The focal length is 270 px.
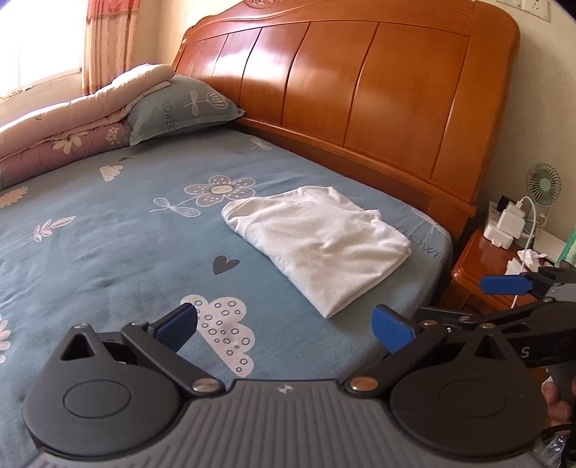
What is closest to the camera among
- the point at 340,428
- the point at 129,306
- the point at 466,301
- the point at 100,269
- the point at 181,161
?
the point at 340,428

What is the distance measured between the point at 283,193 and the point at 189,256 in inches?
8.72

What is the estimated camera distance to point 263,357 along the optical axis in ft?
0.899

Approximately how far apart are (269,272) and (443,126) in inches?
18.91

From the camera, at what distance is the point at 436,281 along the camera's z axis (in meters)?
0.408

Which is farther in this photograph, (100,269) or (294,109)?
(294,109)

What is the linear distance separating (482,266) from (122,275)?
1.942 ft

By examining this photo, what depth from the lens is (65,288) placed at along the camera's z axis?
0.979ft

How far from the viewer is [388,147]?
58.8 centimetres

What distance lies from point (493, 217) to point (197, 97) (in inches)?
39.61

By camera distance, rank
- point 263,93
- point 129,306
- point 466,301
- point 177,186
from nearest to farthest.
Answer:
point 129,306 → point 466,301 → point 177,186 → point 263,93

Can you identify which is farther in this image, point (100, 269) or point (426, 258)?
point (426, 258)

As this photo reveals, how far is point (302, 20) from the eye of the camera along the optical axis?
679mm

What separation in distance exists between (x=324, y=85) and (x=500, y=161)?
52.7 centimetres

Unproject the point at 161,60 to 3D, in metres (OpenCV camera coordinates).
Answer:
(-1.120, -1.651, 1.818)

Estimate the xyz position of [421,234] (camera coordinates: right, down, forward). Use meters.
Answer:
(0.272, -0.016, 0.487)

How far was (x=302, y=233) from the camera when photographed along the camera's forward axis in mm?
406

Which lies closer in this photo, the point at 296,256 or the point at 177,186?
the point at 296,256

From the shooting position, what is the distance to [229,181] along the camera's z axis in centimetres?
61.1

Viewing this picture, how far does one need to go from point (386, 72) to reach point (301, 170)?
348mm

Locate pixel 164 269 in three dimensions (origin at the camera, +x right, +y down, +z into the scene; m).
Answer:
(-0.175, 0.038, 0.362)

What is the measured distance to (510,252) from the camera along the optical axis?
0.420 meters

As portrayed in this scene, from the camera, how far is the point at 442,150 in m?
0.489
